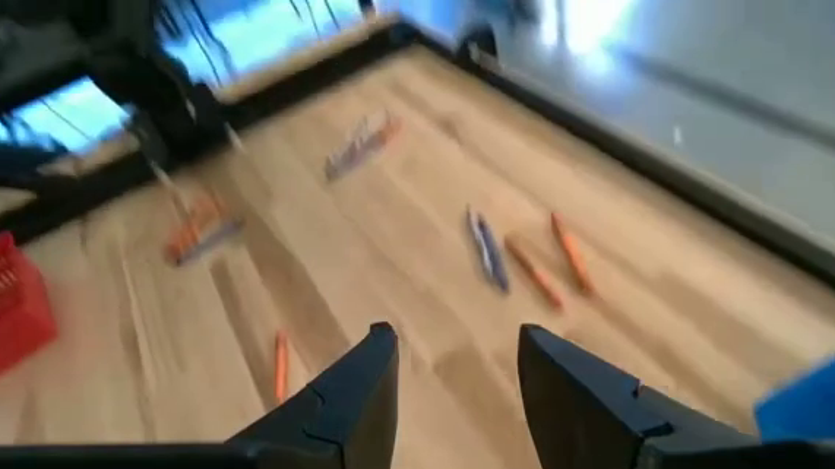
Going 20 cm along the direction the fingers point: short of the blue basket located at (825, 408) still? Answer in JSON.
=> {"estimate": false}
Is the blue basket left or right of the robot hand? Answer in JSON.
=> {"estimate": "right"}
